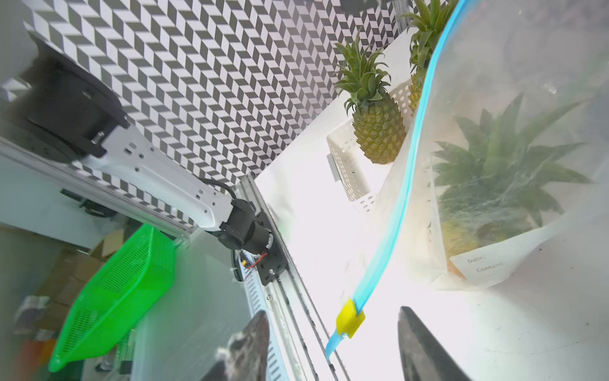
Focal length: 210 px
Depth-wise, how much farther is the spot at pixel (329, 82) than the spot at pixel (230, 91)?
11.3 cm

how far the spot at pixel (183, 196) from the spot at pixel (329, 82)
58.0 cm

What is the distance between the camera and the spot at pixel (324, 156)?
57.1 cm

